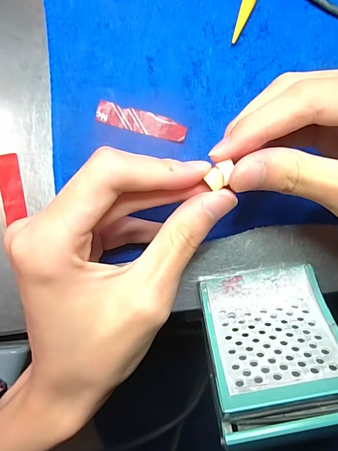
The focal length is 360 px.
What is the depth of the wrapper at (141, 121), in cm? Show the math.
Edge pixels: (96, 110), (186, 134)
True size ~ 6.0 cm
Size in pixels = sqrt((186 - 96)**2 + (134 - 110)**2) = 93 px
Distance = focal length * true size / size in pixels = 360 * 6.0 / 93 = 23.2 cm
